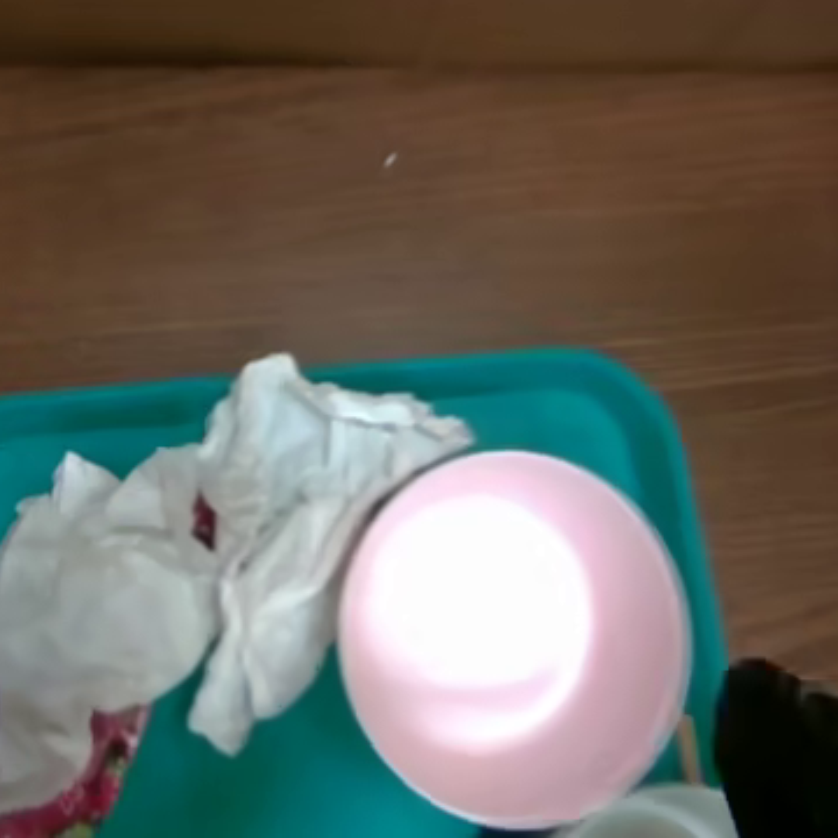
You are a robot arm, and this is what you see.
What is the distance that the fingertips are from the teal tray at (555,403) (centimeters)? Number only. 24
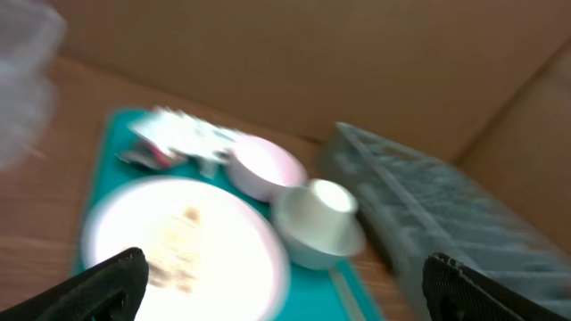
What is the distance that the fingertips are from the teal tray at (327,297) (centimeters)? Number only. 27
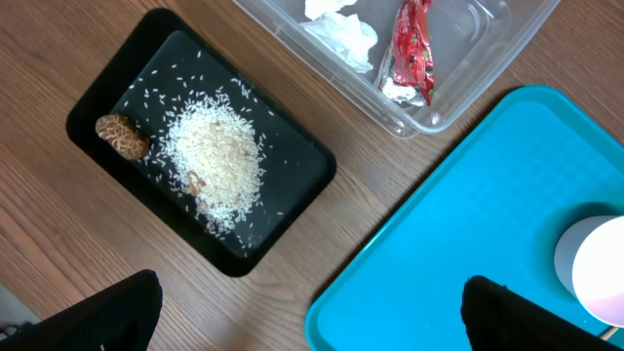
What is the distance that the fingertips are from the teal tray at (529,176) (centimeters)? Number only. 38
